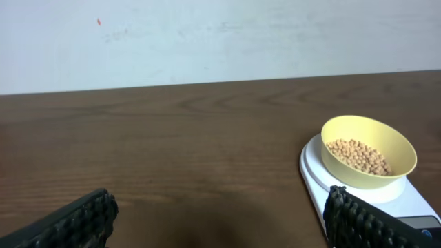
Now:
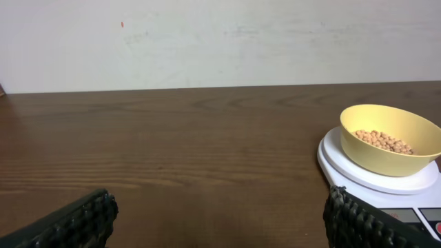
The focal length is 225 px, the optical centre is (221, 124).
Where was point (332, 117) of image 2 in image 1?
[315, 118]
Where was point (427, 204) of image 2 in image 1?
[395, 214]
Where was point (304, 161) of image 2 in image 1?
[287, 168]
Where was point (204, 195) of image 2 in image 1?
[194, 210]
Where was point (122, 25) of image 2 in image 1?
[99, 23]
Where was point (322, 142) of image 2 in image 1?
[304, 150]
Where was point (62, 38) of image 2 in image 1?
[33, 38]
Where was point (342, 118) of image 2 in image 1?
[323, 132]
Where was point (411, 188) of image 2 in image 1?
[381, 199]
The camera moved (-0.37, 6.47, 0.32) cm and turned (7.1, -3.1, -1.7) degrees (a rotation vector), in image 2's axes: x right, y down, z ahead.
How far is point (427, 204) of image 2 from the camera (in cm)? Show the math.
Match in image 1: (395, 214)
Lens distortion: small
With the camera's turn undone = (395, 214) rotated by (-7.1, 3.1, 1.7) degrees = (424, 260)
Parallax in y = 260 - 204 = 56 px
Pixels from centre = 260 - 124 = 136 px
Depth = (focal length * move down - pixels from centre * move ahead) / parallax = (225 * 6.47 - 136 * 0.32) / 56 = (1455.75 - 43.52) / 56 = 1412.23 / 56 = 25.2 cm
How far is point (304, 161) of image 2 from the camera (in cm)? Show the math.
Match in image 1: (287, 168)
Lens distortion: small
With the camera's turn undone = (287, 168) rotated by (-7.1, 3.1, 1.7) degrees = (301, 201)
Parallax in y = 201 - 161 = 40 px
Pixels from centre = 201 - 124 = 77 px
Depth = (focal length * move down - pixels from centre * move ahead) / parallax = (225 * 6.47 - 77 * 0.32) / 40 = (1455.75 - 24.64) / 40 = 1431.11 / 40 = 35.8 cm
